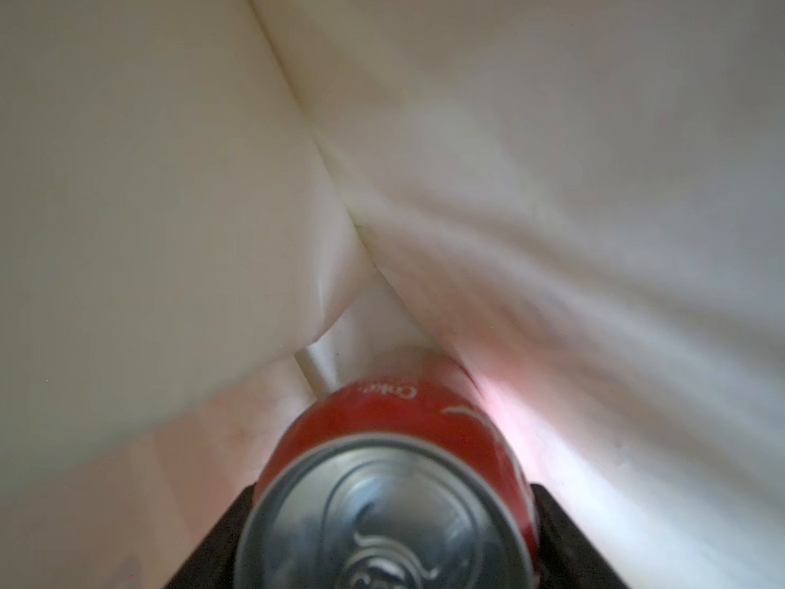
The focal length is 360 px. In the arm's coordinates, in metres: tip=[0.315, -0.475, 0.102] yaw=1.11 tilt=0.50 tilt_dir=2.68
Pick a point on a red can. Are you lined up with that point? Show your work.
Red can: pixel (413, 574)
Where the gripper would land: (396, 510)
Gap right in the image ~ 0.004 m
Gap up in the image ~ 0.002 m
Image right, in the arm's axes = (cos(yaw), sin(yaw)) = (cos(1.11), sin(1.11)) = (0.445, 0.896)
Image up, in the arm's axes = (-sin(yaw), cos(yaw)) = (-0.896, 0.445)
Move = gap right * image right + gap up * image up = 0.004 * (0.445, 0.896) + 0.002 * (-0.896, 0.445) = (0.000, 0.004) m
Goal = tip + move = (0.315, -0.475) + (0.000, 0.004) = (0.315, -0.471) m
Distance to move = sqrt(0.000**2 + 0.004**2) = 0.004 m
Lined up (within 0.02 m)? 0.004 < 0.02, so yes
